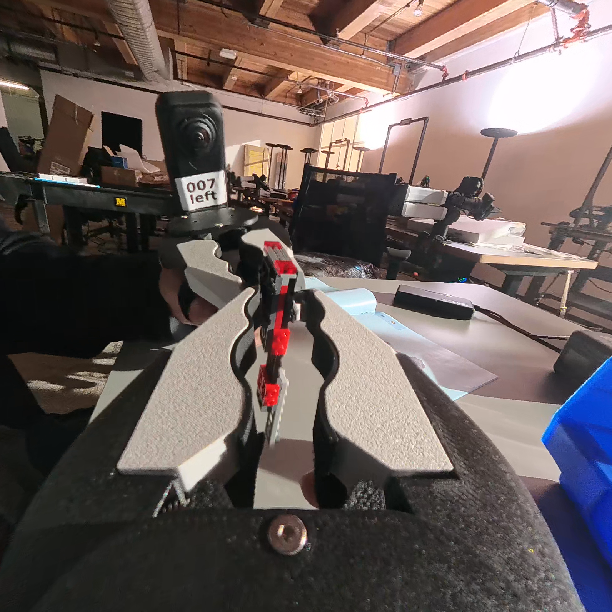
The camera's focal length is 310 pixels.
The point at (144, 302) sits 0.304 m from the camera.
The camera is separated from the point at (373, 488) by 0.060 m.
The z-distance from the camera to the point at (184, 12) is 4.579 m.
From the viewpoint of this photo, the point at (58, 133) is 2.009 m away.
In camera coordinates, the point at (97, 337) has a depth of 0.312 m.
